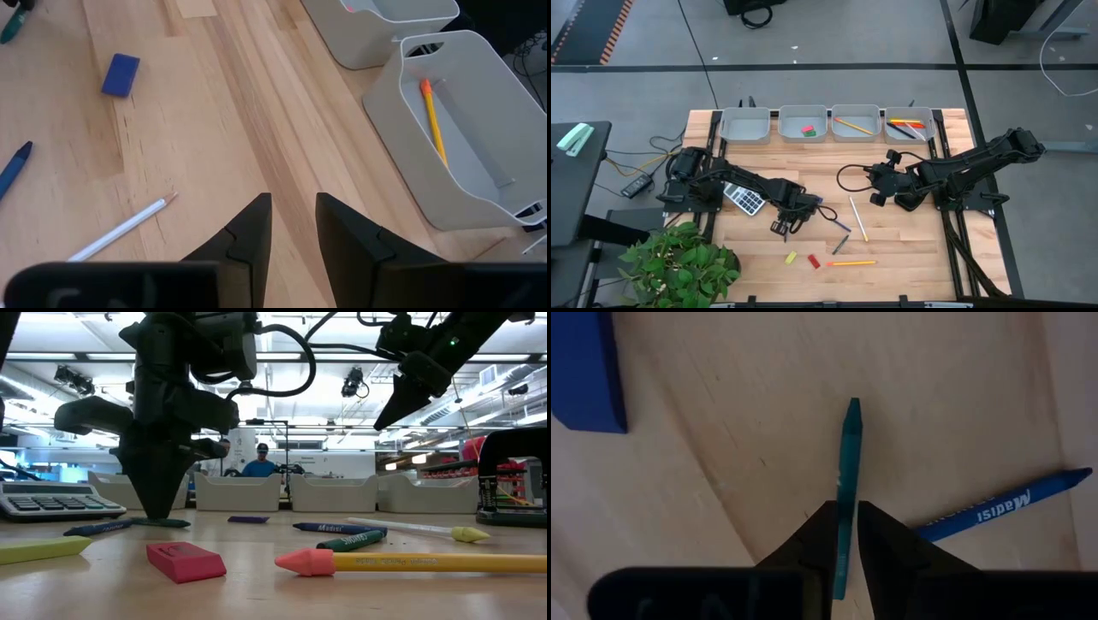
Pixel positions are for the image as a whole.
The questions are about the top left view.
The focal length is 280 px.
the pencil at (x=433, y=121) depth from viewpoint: 337 mm
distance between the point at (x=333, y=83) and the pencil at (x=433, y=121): 132 mm
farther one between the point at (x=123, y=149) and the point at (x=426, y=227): the point at (x=426, y=227)
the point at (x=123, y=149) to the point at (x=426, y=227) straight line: 303 mm
